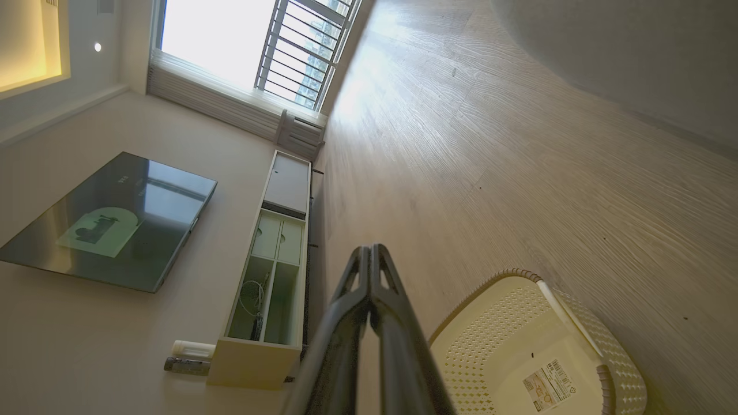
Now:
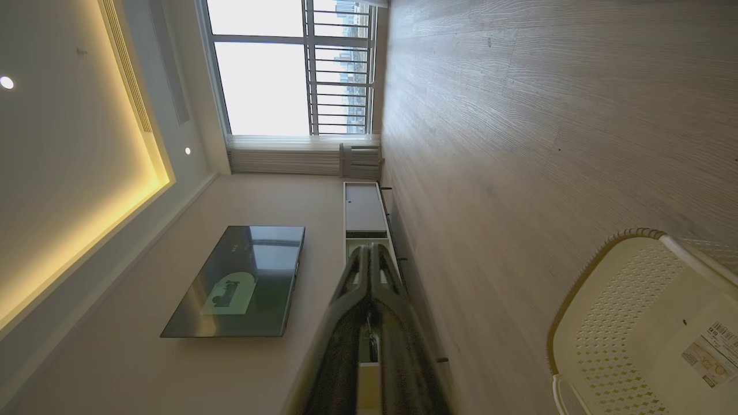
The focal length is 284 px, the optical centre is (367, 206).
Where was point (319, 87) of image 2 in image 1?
[280, 43]
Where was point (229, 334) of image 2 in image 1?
[88, 276]
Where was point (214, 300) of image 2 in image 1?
[78, 232]
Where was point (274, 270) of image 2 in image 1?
[166, 219]
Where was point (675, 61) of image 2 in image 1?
[589, 148]
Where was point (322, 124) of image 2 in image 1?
[270, 82]
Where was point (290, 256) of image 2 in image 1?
[190, 208]
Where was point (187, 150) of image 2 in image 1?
[97, 46]
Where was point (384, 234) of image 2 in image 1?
[302, 216]
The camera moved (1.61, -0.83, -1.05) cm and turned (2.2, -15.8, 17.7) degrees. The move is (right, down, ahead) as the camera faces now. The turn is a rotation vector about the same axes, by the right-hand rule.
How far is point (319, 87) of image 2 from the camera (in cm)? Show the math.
In image 1: (280, 43)
Lens distortion: small
With the camera's turn undone = (280, 43) rotated by (-2.2, 15.8, -17.7) degrees = (321, 86)
Parallax in x = 321 - 319 = 2 px, too small to triangulate
Depth ~ 370.5 cm
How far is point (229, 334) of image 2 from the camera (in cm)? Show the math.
In image 1: (88, 276)
Lens distortion: too large to triangulate
Depth ~ 165.8 cm
